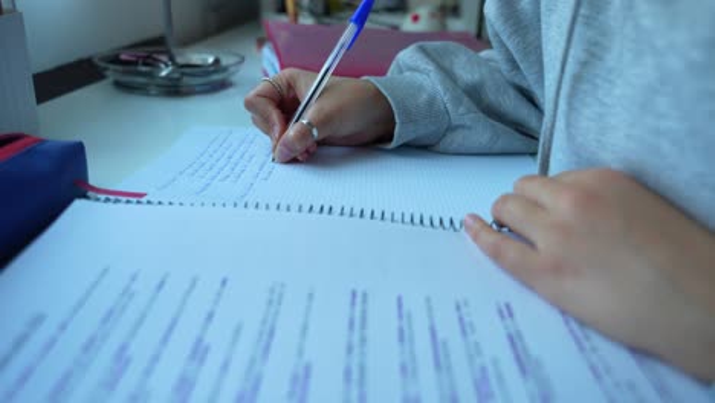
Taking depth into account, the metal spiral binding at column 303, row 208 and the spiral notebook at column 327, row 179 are sixty-four millimetres apart.
